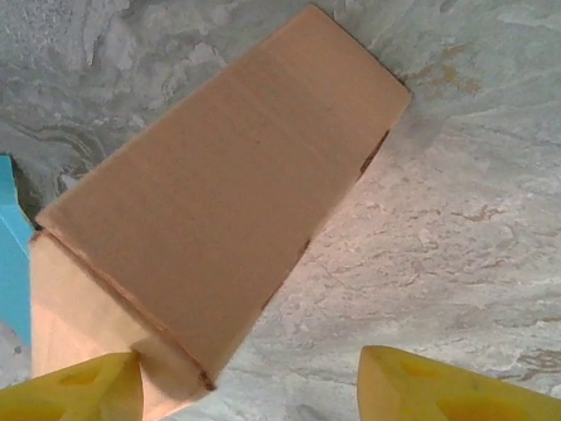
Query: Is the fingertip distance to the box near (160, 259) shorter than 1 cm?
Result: No.
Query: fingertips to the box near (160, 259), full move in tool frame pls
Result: Left: 1.6 cm; up: 2.2 cm; forward: 0.5 cm.
